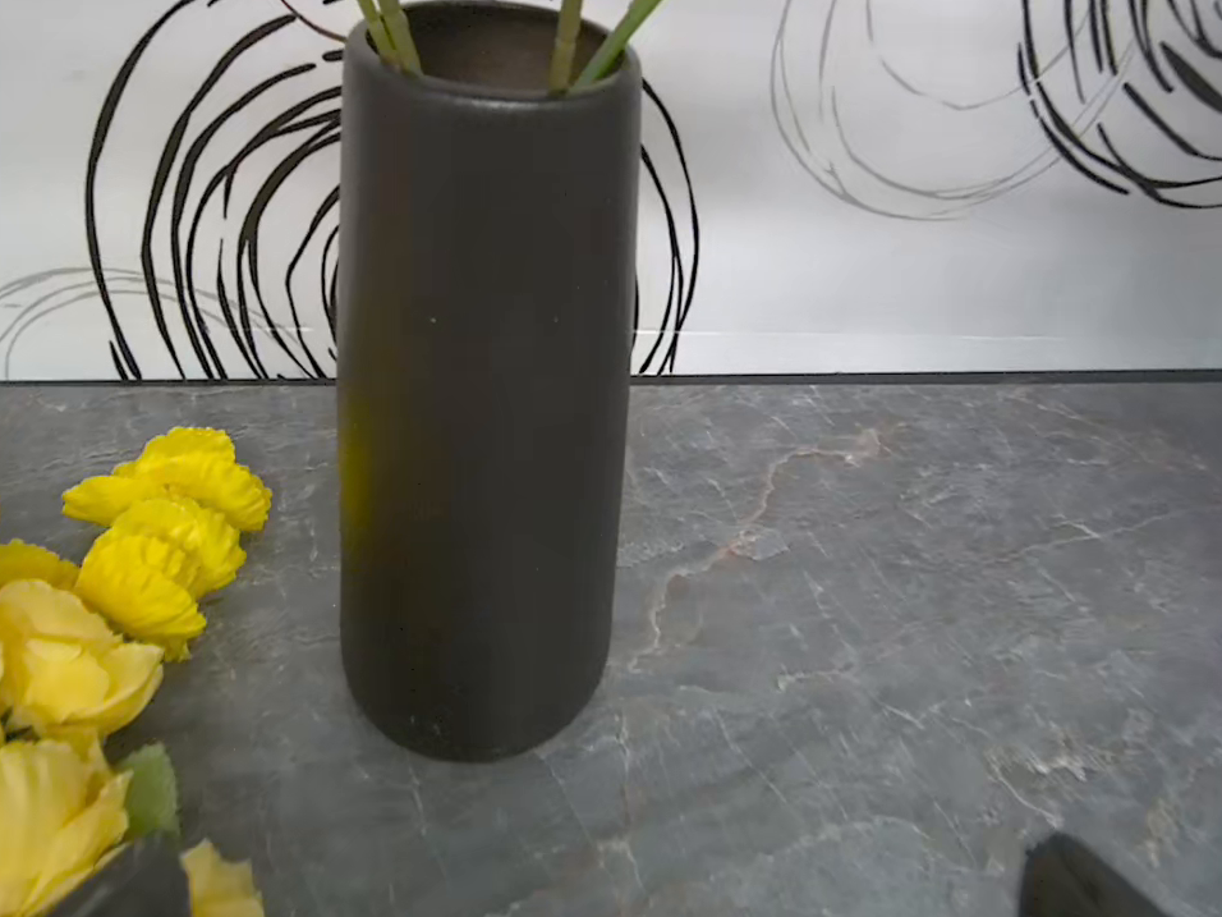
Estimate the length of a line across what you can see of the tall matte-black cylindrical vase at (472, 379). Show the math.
Real size: about 8.0 cm
Edges: (336, 375), (629, 384)
Size in pixels = sqrt((629 - 336)^2 + (384 - 375)^2) = 293 px
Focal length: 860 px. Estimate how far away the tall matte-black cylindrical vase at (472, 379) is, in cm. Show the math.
Depth = focal length * real size / size in pixels = 860 * 8.0 / 293 = 23.5 cm
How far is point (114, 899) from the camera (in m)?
0.081
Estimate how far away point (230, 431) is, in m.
0.407
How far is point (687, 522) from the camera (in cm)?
39.5
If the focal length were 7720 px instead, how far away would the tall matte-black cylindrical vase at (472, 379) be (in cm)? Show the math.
Depth = focal length * real size / size in pixels = 7720 * 8.0 / 293 = 210.8 cm
